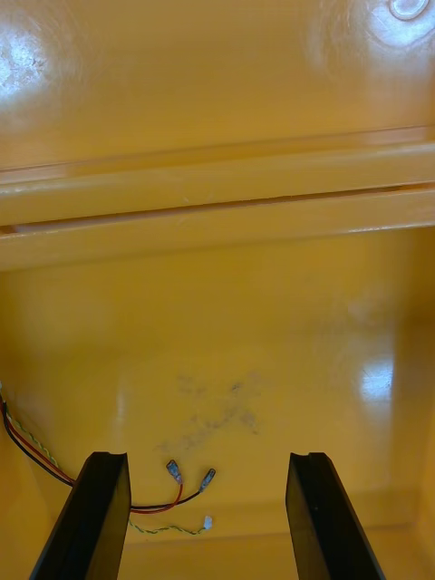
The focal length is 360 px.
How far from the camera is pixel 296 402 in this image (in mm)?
247

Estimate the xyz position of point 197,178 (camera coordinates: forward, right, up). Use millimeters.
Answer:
(130, -5, 41)

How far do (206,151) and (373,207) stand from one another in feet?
0.299

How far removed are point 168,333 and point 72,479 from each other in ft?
0.477

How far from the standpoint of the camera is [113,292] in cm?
21.6

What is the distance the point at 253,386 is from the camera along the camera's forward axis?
9.51 inches

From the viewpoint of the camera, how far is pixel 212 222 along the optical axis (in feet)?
0.447

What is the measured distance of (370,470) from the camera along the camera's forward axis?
0.273 meters

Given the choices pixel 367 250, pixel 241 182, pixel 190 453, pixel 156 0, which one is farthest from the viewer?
pixel 190 453

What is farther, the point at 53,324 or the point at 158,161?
the point at 53,324

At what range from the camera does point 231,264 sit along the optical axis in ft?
0.690

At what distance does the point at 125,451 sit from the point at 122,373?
6.8 centimetres

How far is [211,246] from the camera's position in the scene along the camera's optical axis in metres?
0.140

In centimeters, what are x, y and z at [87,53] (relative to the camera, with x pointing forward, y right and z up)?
(17.0, -5.9, 11.4)

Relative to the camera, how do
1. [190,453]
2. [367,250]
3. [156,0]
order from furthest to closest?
[190,453] → [367,250] → [156,0]

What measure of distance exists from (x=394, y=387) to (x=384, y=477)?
0.085 m

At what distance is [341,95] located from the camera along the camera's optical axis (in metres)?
0.178

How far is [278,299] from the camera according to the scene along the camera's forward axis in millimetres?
219

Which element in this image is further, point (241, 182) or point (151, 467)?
point (151, 467)

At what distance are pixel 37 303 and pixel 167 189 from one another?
13.2cm

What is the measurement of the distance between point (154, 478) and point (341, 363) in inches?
6.43

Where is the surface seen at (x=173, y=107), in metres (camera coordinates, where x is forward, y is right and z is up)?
(0.179, -0.018, 0.092)

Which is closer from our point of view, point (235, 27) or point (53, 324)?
point (235, 27)
